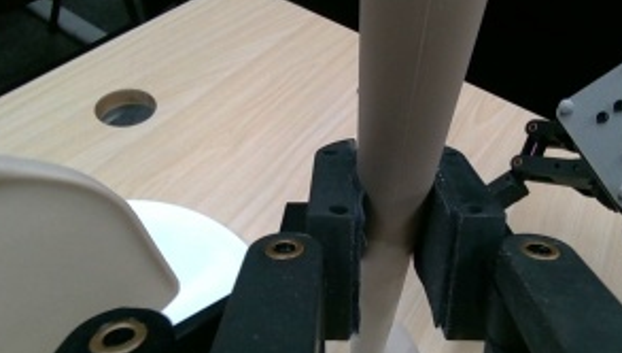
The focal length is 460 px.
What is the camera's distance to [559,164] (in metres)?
0.239

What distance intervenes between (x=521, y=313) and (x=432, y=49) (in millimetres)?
41

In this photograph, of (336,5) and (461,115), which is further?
(336,5)

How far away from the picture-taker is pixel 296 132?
414 millimetres

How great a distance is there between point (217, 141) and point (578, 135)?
0.953ft

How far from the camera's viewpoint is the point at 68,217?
0.150m

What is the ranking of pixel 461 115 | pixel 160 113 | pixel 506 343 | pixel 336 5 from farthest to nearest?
pixel 336 5, pixel 461 115, pixel 160 113, pixel 506 343

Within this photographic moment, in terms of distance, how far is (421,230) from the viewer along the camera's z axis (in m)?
0.099

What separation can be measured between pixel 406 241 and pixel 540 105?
1.311 meters

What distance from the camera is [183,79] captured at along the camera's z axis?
44.9 centimetres

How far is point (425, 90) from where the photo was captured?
0.070m

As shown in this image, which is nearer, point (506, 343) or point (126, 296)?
point (506, 343)

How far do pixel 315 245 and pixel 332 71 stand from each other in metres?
0.422

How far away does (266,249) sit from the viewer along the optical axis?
7.6cm

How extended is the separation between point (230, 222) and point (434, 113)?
0.285 meters

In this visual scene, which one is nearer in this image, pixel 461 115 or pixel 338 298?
pixel 338 298

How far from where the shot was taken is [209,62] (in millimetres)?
471

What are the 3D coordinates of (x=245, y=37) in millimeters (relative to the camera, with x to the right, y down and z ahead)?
(-70, -150, 508)

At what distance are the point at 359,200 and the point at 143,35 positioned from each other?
1.531 feet

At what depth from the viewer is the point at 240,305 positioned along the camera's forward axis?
64 millimetres

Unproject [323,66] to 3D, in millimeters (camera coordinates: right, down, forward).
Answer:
(15, -114, 485)

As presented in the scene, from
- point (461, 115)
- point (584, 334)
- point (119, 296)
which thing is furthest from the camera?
point (461, 115)

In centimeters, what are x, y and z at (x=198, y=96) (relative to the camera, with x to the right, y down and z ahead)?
(-10.2, -7.3, 43.5)
